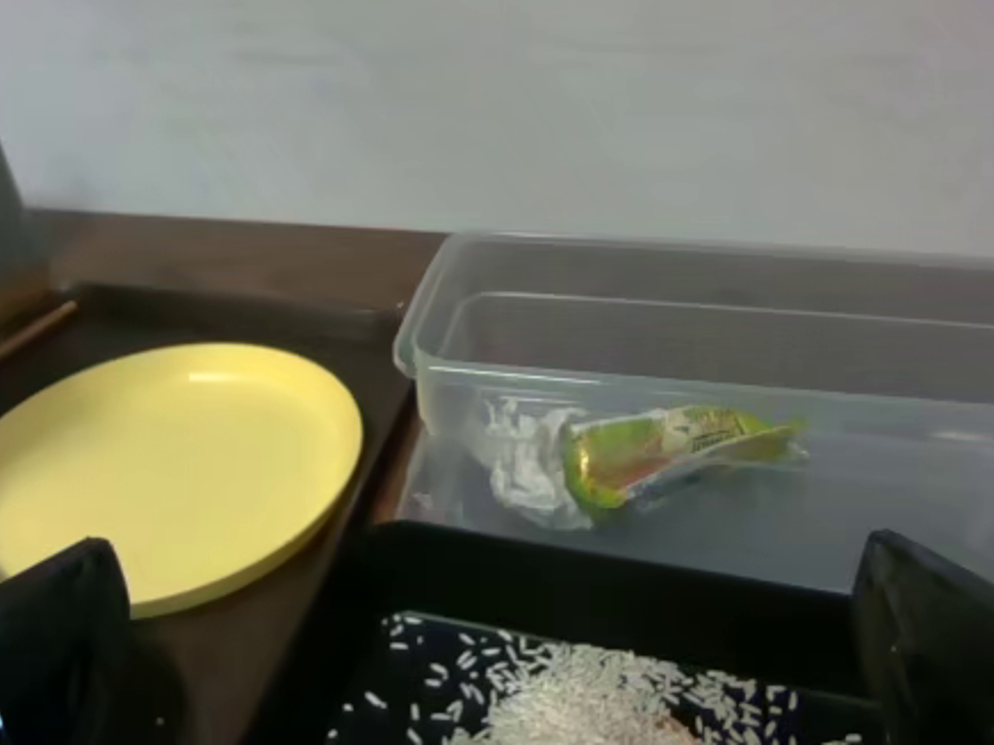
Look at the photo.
Input: How far ahead of your fingertips is the black tray near (x=477, y=584), counting only the way the gripper faces?
(a) 9.5 cm
(b) 14.1 cm
Output: b
Input: Is the pale yellow plate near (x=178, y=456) within a radius of 48 cm around the gripper fingertips?
(a) No
(b) Yes
Output: b
